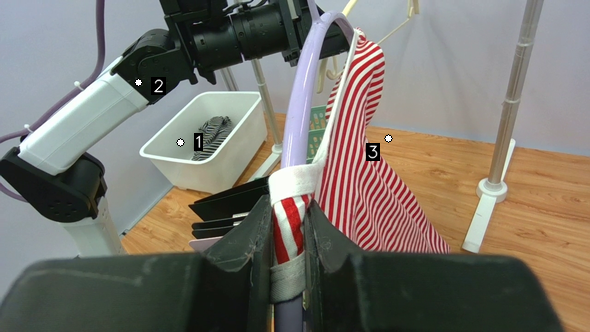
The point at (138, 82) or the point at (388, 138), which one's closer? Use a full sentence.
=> The nearer to the camera, of the point at (388, 138) and the point at (138, 82), is the point at (138, 82).
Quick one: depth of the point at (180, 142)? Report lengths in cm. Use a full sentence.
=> The distance between the camera and the point at (180, 142) comes out to 98.8cm.
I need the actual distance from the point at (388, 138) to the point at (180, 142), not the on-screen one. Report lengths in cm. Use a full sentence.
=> The 3D distance between the point at (388, 138) and the point at (180, 142) comes to 67.5cm.
